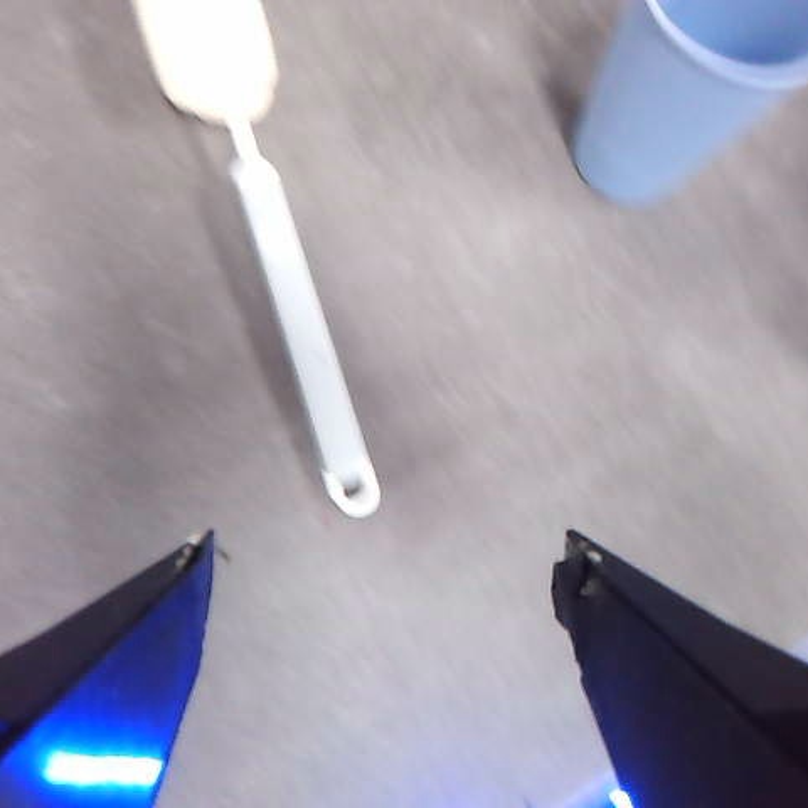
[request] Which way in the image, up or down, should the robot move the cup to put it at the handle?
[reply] down
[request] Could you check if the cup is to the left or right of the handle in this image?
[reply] right
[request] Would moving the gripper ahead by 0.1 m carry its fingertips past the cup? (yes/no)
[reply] no
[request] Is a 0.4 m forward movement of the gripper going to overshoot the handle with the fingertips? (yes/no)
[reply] yes
